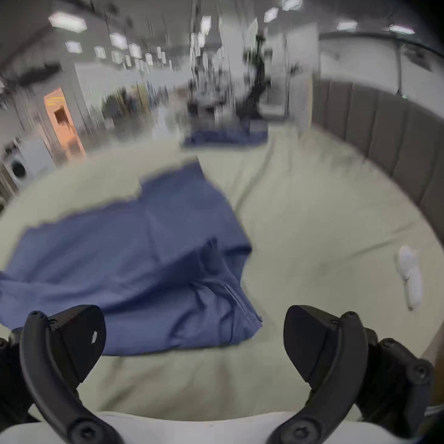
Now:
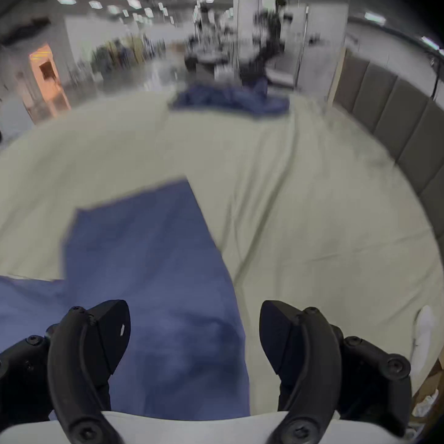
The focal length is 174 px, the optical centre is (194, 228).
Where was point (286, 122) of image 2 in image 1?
[263, 150]
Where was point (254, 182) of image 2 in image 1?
[237, 185]
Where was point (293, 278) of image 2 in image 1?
[261, 223]
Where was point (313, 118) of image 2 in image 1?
[287, 143]
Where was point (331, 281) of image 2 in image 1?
[290, 224]
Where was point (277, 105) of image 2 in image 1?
[258, 139]
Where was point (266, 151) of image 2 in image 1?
[246, 169]
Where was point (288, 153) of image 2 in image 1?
[261, 168]
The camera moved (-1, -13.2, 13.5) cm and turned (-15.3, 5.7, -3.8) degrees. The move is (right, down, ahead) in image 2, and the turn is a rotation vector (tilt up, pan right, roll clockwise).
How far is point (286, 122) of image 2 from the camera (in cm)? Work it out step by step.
Same point in image 1: (263, 150)
Lens distortion: too large to triangulate
Depth ≈ 32.0 cm
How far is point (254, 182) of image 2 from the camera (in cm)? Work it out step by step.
Same point in image 1: (237, 185)
Lens distortion: too large to triangulate
Depth ≈ 22.0 cm
